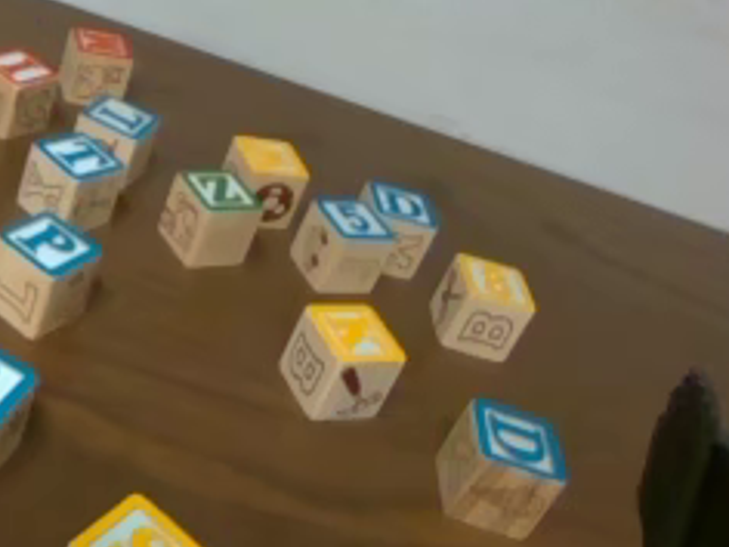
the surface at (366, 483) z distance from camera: 0.37 m
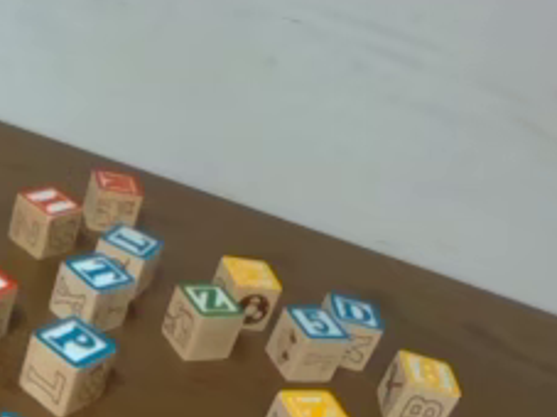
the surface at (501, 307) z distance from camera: 0.64 m
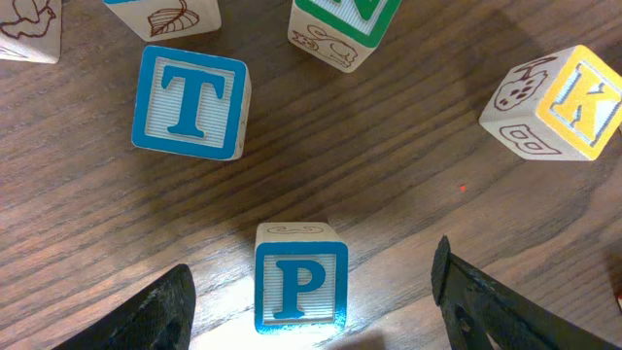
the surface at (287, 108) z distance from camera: 0.13 m
